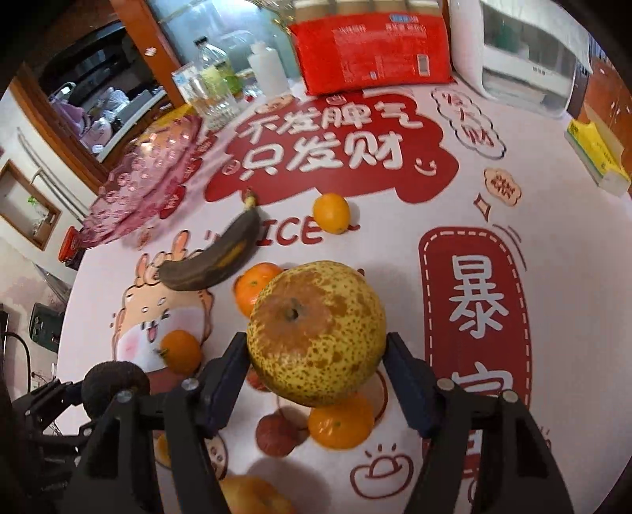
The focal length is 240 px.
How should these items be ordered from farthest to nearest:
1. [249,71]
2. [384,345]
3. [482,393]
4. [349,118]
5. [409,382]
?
[249,71] → [349,118] → [482,393] → [384,345] → [409,382]

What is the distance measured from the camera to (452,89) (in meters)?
0.302

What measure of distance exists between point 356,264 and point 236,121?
0.387 metres

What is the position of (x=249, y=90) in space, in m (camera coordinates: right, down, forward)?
(-0.154, -0.415, 0.421)

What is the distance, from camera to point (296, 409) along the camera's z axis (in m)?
0.156

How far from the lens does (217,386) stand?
0.072 metres

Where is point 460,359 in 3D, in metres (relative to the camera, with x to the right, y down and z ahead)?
(0.104, 0.063, 0.144)

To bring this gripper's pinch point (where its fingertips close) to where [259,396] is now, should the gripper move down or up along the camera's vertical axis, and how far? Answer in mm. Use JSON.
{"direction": "down", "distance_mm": 60}

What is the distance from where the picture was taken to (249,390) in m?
0.170

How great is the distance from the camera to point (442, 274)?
0.574ft

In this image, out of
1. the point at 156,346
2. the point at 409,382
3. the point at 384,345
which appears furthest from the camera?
the point at 156,346

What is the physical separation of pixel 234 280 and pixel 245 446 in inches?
5.84

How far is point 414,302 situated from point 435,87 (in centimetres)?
42.1

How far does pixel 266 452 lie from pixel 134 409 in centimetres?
10.8

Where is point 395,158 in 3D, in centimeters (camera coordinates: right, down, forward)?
(8.8, -12.8, 24.0)

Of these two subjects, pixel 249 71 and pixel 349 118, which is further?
pixel 249 71

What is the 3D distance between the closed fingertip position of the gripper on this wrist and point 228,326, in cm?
10.4

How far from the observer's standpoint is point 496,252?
0.169 meters

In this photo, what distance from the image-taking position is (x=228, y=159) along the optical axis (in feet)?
1.039

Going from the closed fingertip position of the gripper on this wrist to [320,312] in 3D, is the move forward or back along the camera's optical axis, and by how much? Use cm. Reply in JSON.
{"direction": "back", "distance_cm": 3.7}

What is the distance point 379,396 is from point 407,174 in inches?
8.29

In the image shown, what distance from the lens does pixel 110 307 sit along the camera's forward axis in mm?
253

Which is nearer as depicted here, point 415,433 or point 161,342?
point 415,433

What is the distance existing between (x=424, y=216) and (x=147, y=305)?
314 mm

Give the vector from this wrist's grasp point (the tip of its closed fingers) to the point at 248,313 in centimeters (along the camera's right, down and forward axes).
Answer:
(-5.2, -0.6, 4.4)

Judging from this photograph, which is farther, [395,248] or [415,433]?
[395,248]

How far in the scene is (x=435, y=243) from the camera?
0.615 feet
